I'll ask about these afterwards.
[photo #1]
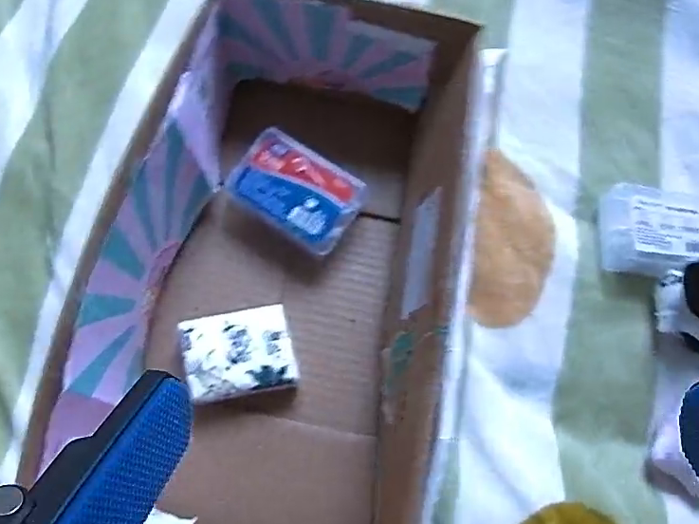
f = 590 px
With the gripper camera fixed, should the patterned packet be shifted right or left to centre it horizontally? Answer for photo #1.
Right.

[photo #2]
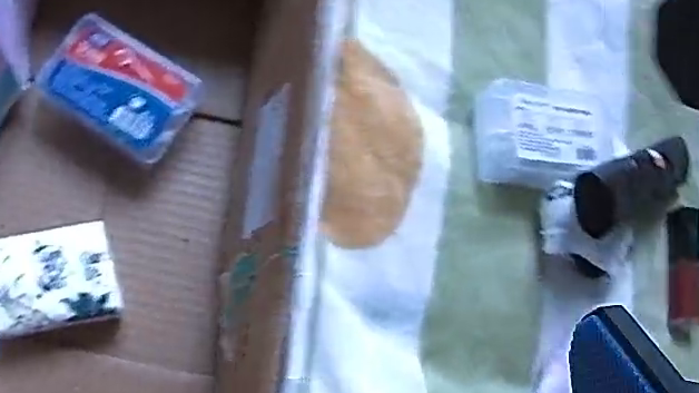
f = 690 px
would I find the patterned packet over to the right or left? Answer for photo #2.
Left.

